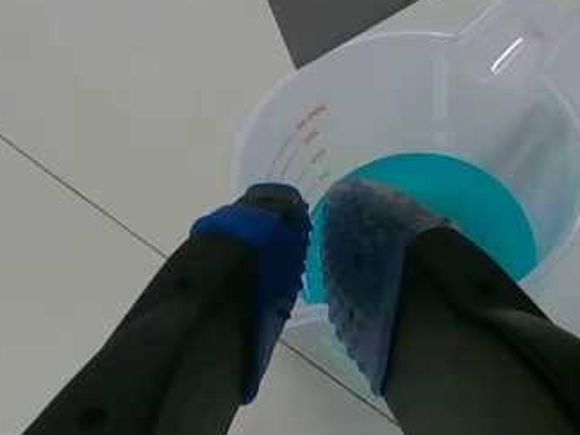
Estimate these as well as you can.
Input: Give me the depth of pixel (115,221).
a) 0.163 metres
b) 0.585 metres
c) 0.309 metres
d) 1.106 metres
Output: c
Input: What depth would a depth sensor at the camera report for pixel (263,236)?
a) 0.220 metres
b) 0.468 metres
c) 0.104 metres
Output: c
Input: Find the distance between pixel (245,287) and the camera.
a) 0.283 metres
b) 0.167 metres
c) 0.098 metres
Output: c
Input: Work out which of pixel (263,328) and pixel (198,207) is closer to the camera.
a) pixel (263,328)
b) pixel (198,207)
Output: a
Input: Which of pixel (554,13) and pixel (150,49) is the camera farther from?
a) pixel (554,13)
b) pixel (150,49)
Output: b
